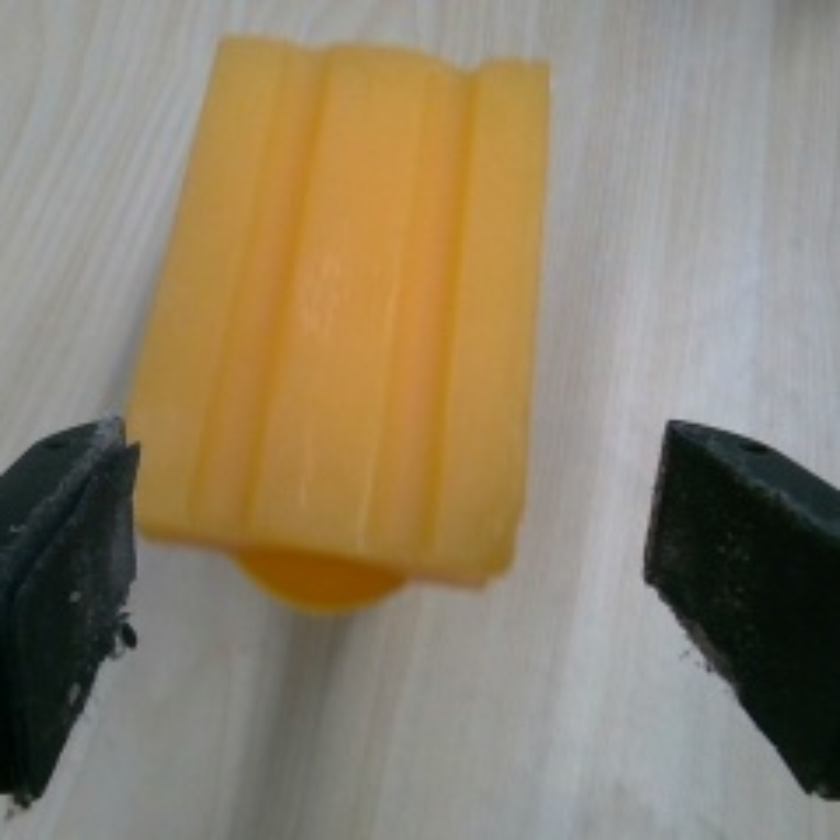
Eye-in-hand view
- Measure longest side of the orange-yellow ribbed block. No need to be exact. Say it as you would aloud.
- Four inches
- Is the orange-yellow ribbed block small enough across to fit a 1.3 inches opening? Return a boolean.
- False
